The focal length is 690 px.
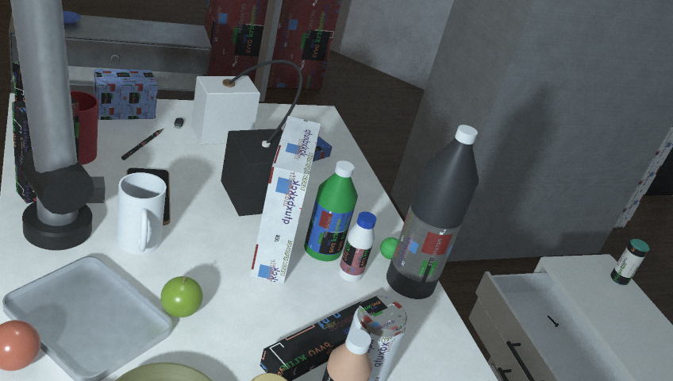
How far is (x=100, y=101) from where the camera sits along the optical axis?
137.9 cm

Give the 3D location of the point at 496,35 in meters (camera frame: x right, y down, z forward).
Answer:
(0.534, -0.518, 2.304)

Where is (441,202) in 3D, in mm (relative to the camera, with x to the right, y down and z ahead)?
(161, 19, 1059)

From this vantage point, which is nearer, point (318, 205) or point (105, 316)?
point (105, 316)

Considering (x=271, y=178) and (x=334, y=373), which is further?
(x=271, y=178)

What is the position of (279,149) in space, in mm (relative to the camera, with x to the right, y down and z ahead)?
(-86, -62, 1048)

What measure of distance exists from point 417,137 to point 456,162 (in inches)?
70.49

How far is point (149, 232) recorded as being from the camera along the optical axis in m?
1.094

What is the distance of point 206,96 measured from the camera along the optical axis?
134.8 centimetres

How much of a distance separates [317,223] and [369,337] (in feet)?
1.093

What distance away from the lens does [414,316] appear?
1137 millimetres

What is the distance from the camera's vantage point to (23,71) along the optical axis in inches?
36.21

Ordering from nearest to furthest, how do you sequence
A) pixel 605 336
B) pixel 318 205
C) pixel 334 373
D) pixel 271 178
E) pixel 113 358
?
pixel 334 373, pixel 113 358, pixel 271 178, pixel 318 205, pixel 605 336

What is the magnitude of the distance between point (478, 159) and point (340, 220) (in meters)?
1.406

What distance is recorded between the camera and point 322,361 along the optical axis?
100.5 cm

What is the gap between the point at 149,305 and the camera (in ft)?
3.343

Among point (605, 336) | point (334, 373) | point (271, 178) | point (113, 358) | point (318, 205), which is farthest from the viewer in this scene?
point (605, 336)

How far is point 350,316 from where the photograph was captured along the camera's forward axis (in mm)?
1052

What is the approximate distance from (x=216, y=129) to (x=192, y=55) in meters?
1.251

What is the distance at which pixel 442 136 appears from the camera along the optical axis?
2.633 m

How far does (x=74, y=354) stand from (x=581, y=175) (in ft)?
7.231

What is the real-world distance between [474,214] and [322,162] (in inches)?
51.25

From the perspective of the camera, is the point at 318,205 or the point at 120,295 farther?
the point at 318,205
